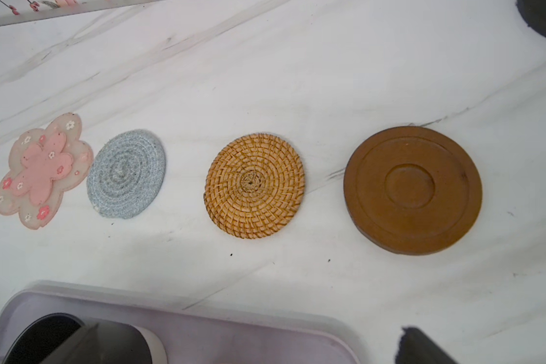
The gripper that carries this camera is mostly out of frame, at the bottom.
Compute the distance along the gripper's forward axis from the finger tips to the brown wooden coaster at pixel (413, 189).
18.5 centimeters
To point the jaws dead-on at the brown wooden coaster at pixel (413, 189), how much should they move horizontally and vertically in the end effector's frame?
right 14.2 centimeters, then down 5.7 centimeters
